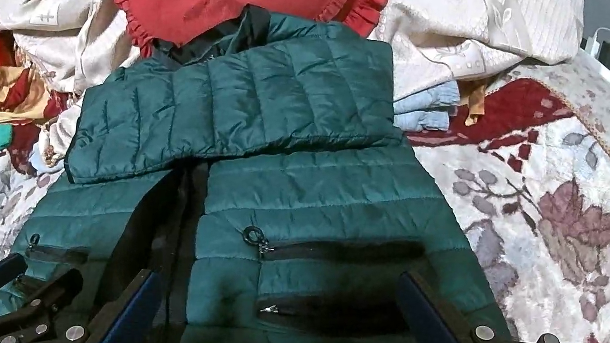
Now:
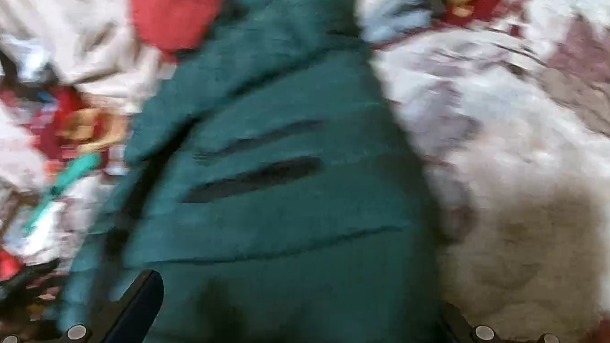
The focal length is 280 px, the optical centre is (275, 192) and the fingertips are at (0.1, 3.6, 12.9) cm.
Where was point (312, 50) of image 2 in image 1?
[371, 135]
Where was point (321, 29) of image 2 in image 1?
[378, 110]
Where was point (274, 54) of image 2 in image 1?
[324, 120]
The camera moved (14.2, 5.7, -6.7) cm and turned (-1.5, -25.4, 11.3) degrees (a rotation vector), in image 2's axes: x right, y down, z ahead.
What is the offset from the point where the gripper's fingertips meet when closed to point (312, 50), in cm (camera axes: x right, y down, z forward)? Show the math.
In image 1: (371, 135)
Lens distortion: large, but it mostly cancels out here
With the camera's turn undone = (371, 135) rotated by (1.5, 25.4, -11.3) degrees = (528, 70)
Disparity in x = 528 − 312 = 216 px
Pixels from centre = 528 − 275 = 253 px
Depth = (focal length × move right − pixels from centre × move ahead) / disparity = (280 × 14.2 − 253 × (-6.7)) / 216 = (3976 − (-1695.1)) / 216 = 5671.1 / 216 = 26.3 cm
Right of the camera ≈ 3.9 cm
Down from the camera ≈ -14.8 cm
From the fingertips = (right, down, depth) − fingertips = (3.9, -14.8, 26.3) − (0.1, 3.6, 12.9) = (3.8, -18.4, 13.4) cm
If I closed now, would that point be between the fingertips? no
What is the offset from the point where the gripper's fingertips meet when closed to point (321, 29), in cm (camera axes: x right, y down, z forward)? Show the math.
In image 1: (378, 110)
Lens distortion: large, but it mostly cancels out here
With the camera's turn undone = (378, 110) rotated by (1.5, 25.4, -11.3) degrees = (533, 34)
Disparity in x = 533 − 321 = 212 px
Pixels from centre = 533 − 275 = 258 px
Depth = (focal length × move right − pixels from centre × move ahead) / disparity = (280 × 14.2 − 258 × (-6.7)) / 212 = (3976 − (-1728.6)) / 212 = 5704.6 / 212 = 26.9 cm
Right of the camera ≈ 5.1 cm
Down from the camera ≈ -18.1 cm
From the fingertips = (right, down, depth) − fingertips = (5.1, -18.1, 26.9) − (0.1, 3.6, 12.9) = (5.0, -21.7, 14.0) cm
If I closed now, would that point be between the fingertips? no
